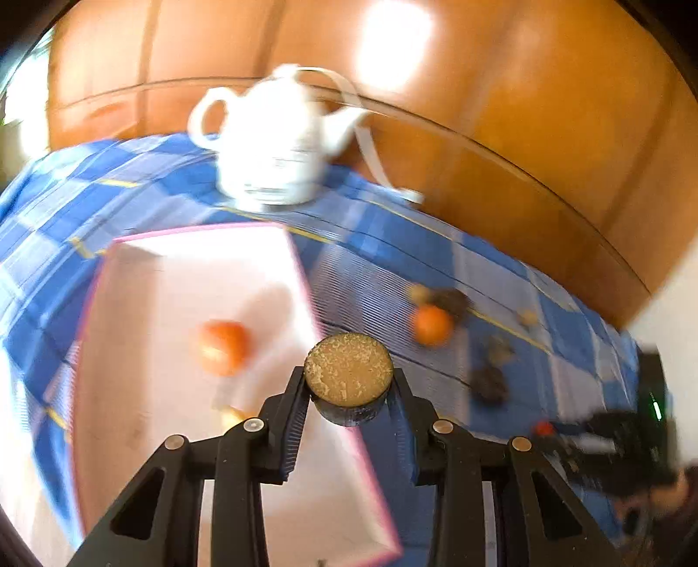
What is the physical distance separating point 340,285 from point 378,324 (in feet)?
0.177

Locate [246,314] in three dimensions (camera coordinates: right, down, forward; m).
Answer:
(-0.084, 0.008, 0.213)

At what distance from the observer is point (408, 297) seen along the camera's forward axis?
0.940ft

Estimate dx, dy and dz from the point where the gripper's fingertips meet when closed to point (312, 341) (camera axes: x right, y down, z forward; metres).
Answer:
(-0.024, -0.008, 0.058)

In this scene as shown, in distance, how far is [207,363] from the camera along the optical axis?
0.153 metres

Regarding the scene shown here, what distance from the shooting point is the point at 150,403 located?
141 millimetres

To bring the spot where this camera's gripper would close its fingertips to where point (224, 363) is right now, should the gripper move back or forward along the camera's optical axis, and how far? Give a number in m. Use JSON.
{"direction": "forward", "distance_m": 0.023}

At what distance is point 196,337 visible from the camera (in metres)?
0.186

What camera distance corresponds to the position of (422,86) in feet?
1.037

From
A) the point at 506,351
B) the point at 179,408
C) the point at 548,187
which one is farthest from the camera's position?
the point at 548,187

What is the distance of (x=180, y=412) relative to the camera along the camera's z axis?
0.146 m

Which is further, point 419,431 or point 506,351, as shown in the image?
point 506,351

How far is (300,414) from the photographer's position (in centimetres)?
8.9

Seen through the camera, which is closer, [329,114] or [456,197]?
[329,114]

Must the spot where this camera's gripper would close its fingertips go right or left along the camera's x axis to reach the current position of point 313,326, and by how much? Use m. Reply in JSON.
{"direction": "left", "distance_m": 0.024}

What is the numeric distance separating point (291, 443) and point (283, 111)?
0.319 m

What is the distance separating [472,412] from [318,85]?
20.83 inches

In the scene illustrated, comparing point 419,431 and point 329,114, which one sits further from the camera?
point 329,114

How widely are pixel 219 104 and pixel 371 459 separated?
650 millimetres

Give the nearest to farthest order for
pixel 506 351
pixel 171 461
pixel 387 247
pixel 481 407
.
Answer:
pixel 171 461
pixel 481 407
pixel 506 351
pixel 387 247

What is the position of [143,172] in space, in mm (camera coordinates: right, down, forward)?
(-367, -237, 333)

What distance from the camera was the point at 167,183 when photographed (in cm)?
30.0

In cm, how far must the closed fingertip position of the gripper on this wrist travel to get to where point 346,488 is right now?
8.7

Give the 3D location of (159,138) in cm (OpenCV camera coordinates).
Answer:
(-45.0, -39.8, 43.2)

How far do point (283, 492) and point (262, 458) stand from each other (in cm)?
10.3

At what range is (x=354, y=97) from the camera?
1.181ft

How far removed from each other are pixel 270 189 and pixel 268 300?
0.158m
